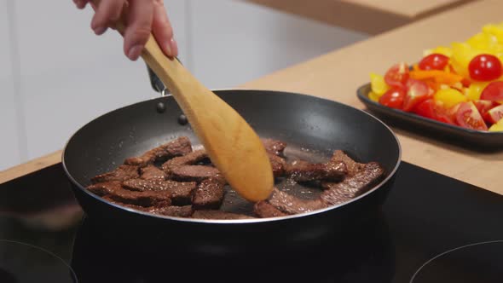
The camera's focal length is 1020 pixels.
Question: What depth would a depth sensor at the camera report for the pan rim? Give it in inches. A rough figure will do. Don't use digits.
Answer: Twenty-nine inches.

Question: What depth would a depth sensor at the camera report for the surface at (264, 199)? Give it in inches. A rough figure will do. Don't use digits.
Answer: Thirty-three inches.

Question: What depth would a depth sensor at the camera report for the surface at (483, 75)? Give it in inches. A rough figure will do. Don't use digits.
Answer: Forty-one inches.

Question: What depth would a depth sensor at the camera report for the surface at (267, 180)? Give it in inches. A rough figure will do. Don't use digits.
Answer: Thirty-three inches.

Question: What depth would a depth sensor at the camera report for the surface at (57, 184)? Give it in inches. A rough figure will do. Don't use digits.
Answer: Thirty-six inches.

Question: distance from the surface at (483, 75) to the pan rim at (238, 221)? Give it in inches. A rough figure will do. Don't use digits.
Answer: Sixteen inches.

